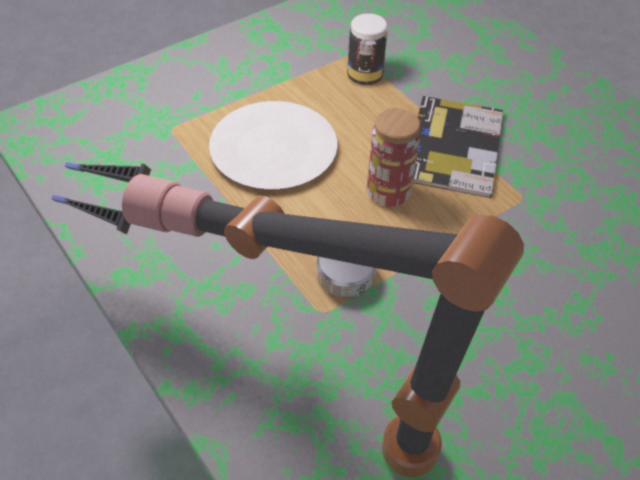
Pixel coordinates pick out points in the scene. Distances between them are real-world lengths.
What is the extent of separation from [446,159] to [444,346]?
1.935 ft

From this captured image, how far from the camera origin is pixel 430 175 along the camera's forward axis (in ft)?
3.70

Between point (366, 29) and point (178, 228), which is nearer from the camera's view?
point (178, 228)

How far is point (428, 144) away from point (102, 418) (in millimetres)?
1013

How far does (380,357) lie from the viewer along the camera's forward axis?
36.40 inches

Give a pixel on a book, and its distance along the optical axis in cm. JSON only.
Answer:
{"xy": [457, 146], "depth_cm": 117.2}

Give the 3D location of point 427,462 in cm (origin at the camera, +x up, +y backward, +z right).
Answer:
(-25.5, -80.0, 12.3)

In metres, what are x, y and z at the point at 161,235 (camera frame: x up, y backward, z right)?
(0.007, -1.050, -0.238)

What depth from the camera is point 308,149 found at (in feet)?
3.83

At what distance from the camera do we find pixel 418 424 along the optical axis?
0.72m

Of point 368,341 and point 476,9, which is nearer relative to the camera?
point 368,341

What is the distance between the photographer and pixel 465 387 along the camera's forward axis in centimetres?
89.9

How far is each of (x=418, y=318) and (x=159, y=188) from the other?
0.39 metres

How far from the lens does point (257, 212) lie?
2.647ft

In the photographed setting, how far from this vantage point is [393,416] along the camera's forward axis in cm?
87.2

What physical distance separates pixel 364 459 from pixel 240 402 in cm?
17.0

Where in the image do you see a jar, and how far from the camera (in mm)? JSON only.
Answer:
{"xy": [367, 49], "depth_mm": 1218}

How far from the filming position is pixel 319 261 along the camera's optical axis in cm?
98.0

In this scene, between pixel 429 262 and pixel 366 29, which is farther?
pixel 366 29
